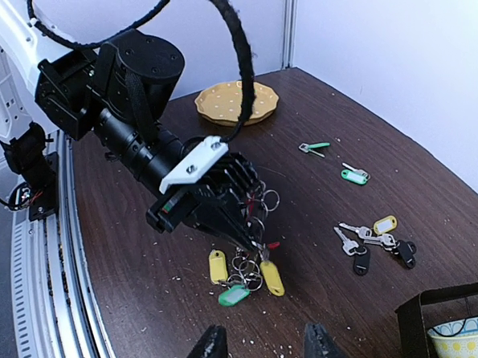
Moving forward 27 cm along where it's aimed, does the hand stay short of the green tag at (238,292)?
A. Yes
B. No
Answer: B. No
what's the side-to-side gap from the fingers to the yellow-tagged key at (384,225)
A. right 19.4 cm
B. left 19.4 cm
Answer: A. right 19.4 cm
Fingertips to the yellow tag at (268,269): how far?
A. 42.6 cm
B. 20.0 cm
C. 29.2 cm
D. 13.7 cm
Answer: B. 20.0 cm
Measured only along the gripper's pointing direction, how far away from the fingertips is the yellow-tagged key at (384,225)?
A. 46.5 cm
B. 28.4 cm
Answer: B. 28.4 cm
Before grasping the green tag at (238,292), should you move the gripper right?
A. No
B. Yes
Answer: A. No
